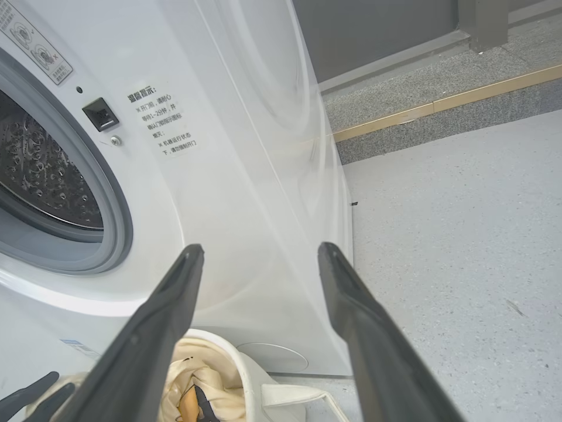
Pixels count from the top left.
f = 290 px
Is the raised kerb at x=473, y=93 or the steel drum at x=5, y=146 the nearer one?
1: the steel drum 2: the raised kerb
1
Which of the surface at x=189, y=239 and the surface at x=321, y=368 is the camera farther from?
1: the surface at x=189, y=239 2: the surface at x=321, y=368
2
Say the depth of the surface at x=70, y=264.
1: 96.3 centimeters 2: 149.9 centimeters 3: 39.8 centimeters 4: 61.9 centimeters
3
